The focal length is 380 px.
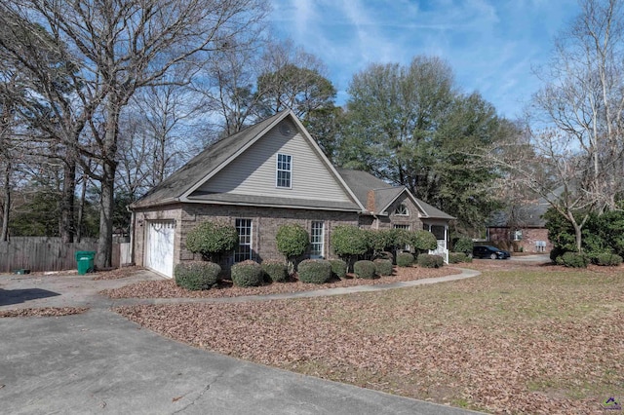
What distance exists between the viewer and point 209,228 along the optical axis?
13672 millimetres

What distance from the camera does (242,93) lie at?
33.4 metres

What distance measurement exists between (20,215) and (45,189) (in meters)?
8.21

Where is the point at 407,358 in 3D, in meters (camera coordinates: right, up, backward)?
(1.65, -2.61, -6.55)

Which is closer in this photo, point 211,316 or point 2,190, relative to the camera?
point 211,316

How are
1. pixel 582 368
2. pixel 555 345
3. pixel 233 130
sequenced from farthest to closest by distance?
pixel 233 130 → pixel 555 345 → pixel 582 368

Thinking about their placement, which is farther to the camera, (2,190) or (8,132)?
(2,190)

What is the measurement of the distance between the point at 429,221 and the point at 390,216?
412 cm

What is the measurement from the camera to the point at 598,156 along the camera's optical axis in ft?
77.5

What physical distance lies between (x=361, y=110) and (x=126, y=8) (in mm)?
22161

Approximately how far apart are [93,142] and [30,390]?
15.4 metres

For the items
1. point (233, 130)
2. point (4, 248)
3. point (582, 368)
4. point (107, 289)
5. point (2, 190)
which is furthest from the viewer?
point (233, 130)

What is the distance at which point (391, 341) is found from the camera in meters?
7.53

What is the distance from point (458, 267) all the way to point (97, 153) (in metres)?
21.5

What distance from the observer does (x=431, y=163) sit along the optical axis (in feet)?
106

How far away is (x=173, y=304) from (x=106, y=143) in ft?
35.5

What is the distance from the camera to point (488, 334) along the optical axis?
7949 millimetres

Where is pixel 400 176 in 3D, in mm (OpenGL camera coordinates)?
(8409, 2927, -36000)

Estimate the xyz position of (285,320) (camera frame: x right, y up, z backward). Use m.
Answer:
(-0.66, -2.75, -9.23)

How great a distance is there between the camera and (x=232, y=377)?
5.54m

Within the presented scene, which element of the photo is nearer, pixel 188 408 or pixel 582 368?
pixel 188 408

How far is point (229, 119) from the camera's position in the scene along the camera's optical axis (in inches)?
1341

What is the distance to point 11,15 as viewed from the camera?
1309cm
